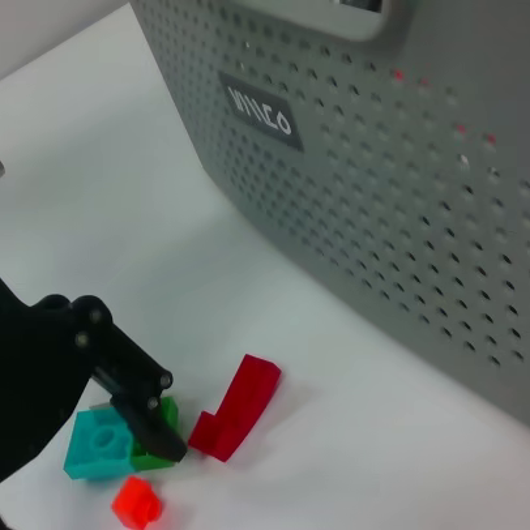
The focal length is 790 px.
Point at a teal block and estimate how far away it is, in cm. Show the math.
Location: (98, 453)
Edge pixels: (96, 409), (99, 478)
Apparent span = sqrt((99 - 96)^2 + (478 - 409)^2) = 69 px
True span ≈ 3.1 cm
Depth = focal length * true span / apparent span = 790 * 3.1 / 69 = 35.5 cm
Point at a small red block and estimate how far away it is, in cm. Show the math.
Location: (136, 505)
Edge pixels: (122, 487), (151, 522)
Apparent span = sqrt((151 - 122)^2 + (522 - 487)^2) = 45 px
True span ≈ 1.8 cm
Depth = focal length * true span / apparent span = 790 * 1.8 / 45 = 31.6 cm
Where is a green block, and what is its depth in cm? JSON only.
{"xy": [142, 460], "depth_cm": 33.0}
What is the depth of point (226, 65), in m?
0.30
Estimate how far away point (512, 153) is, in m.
0.19
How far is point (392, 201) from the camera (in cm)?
25.3
